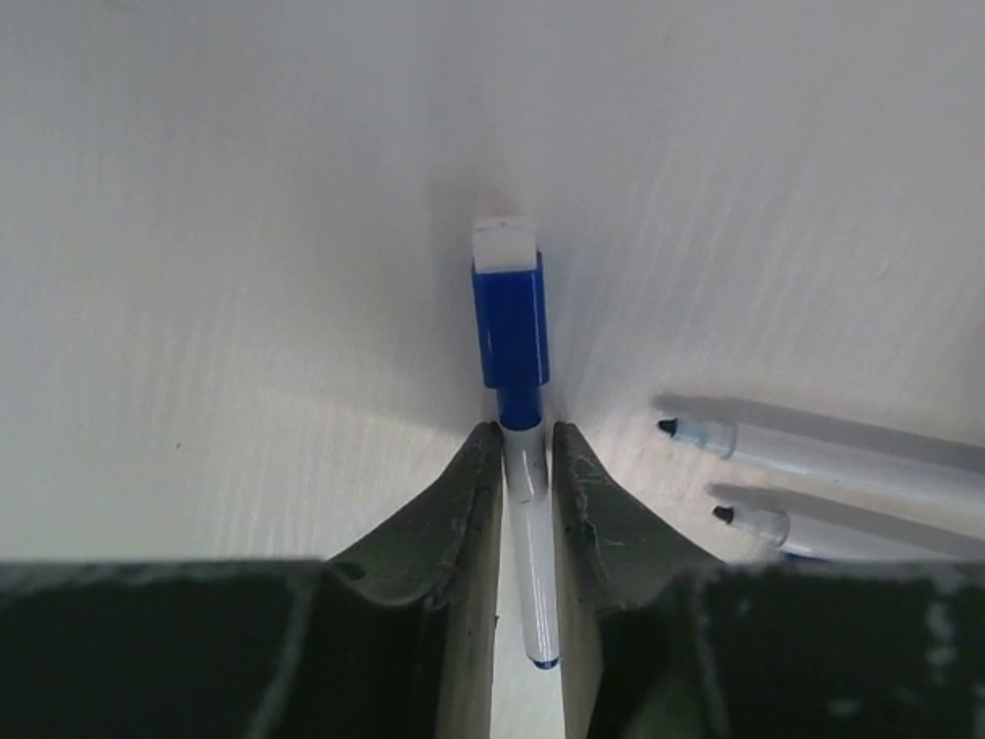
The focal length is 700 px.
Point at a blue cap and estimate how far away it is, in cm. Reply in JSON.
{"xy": [508, 293], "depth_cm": 13.1}
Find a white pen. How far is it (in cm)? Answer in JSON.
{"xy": [946, 487], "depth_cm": 15.2}
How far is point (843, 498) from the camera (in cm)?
15.9
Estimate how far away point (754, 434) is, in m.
0.148
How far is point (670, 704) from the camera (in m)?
0.040
